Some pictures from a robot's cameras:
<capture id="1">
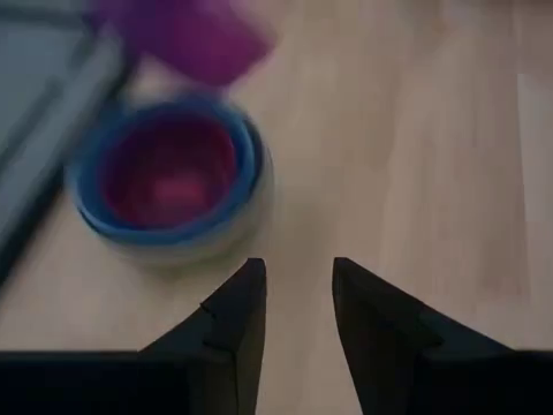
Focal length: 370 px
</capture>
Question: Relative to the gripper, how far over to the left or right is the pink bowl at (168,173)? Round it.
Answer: The off-center distance of the pink bowl at (168,173) from the gripper centerline is 11 cm to the left.

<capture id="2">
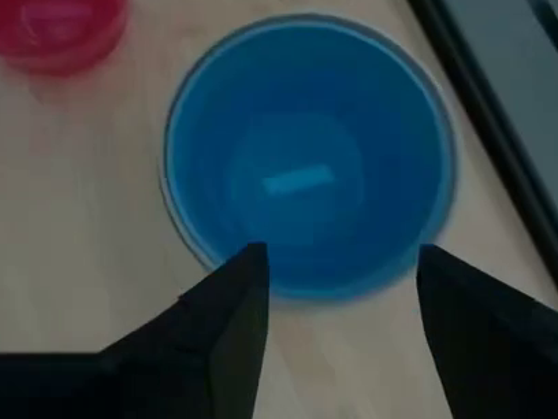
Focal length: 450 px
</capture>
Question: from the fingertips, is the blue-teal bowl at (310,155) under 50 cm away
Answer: Yep

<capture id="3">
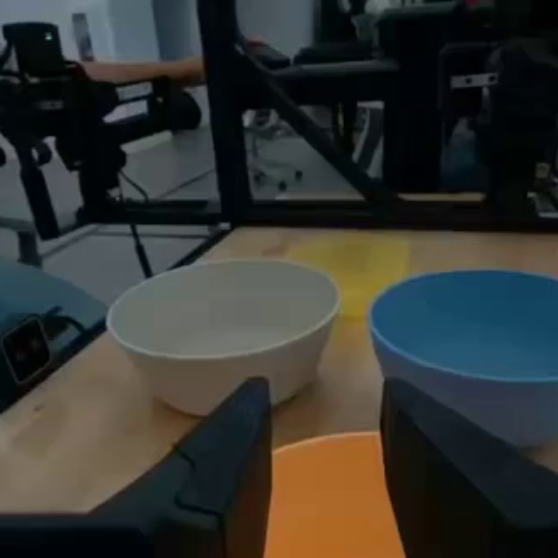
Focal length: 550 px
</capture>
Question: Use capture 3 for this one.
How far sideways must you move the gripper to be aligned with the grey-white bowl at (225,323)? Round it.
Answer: Measured sideways from the fingers, the position of the grey-white bowl at (225,323) is 5 cm to the left.

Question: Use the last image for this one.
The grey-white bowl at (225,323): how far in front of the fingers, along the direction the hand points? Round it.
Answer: Looking down the gripper's axis, the fingertips are behind the grey-white bowl at (225,323) by 36 cm.

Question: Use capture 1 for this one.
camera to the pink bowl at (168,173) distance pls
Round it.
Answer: Relative to the camera, the pink bowl at (168,173) sits at a depth of 35 cm.

